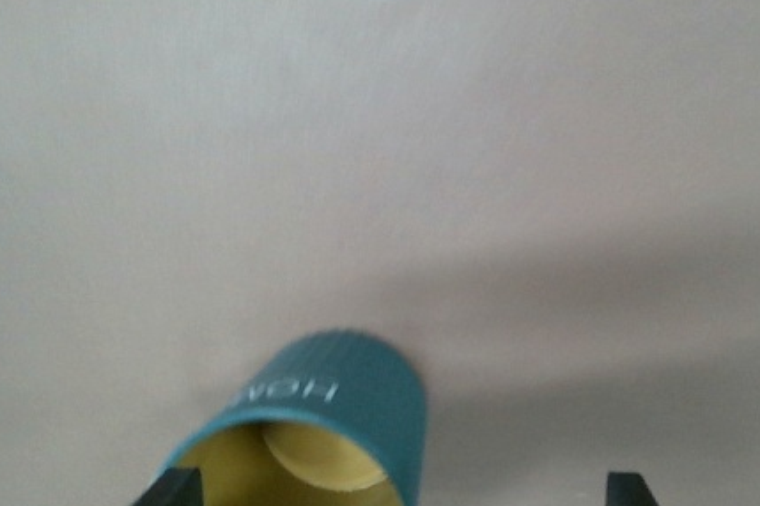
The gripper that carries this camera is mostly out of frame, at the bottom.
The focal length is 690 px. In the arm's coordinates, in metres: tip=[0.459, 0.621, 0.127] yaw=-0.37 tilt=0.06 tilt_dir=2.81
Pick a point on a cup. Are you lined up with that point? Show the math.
Cup: pixel (309, 460)
Where the gripper would land: (447, 341)
Gap right in the picture ≈ -0.060 m
Gap up in the picture ≈ -0.050 m
Picture right, in the arm's axes = (cos(yaw), sin(yaw)) = (cos(-0.37), sin(-0.37)) = (0.932, -0.362)
Picture up, in the arm's axes = (-sin(yaw), cos(yaw)) = (0.362, 0.932)
Move = gap right × picture right + gap up × picture up = -0.060 × (0.932, -0.362) + (-0.050) × (0.362, 0.932) = (-0.074, -0.025) m
Goal = tip + move = (0.459, 0.621) + (-0.074, -0.025) = (0.385, 0.596) m
Length of the move = √((-0.074)² + (-0.025)²) = 0.078 m
Lined up (within 0.02 m)? 0.078 ≥ 0.02, so no
